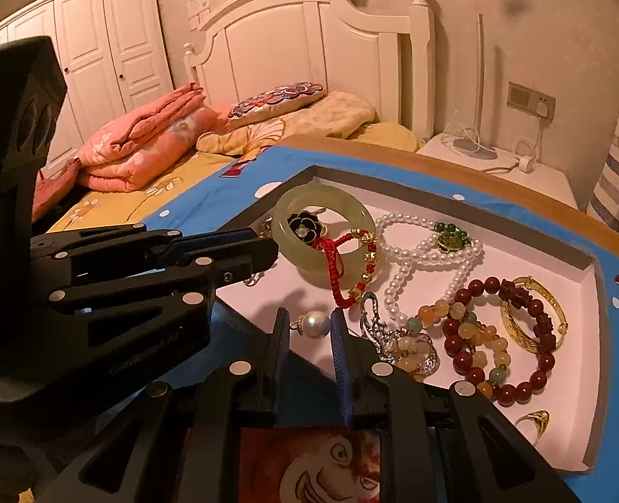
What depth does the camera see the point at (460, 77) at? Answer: 67.2cm
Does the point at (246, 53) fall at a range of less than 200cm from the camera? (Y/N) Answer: Y
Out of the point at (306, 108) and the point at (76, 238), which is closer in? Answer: the point at (76, 238)
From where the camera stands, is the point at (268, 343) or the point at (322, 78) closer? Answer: the point at (268, 343)
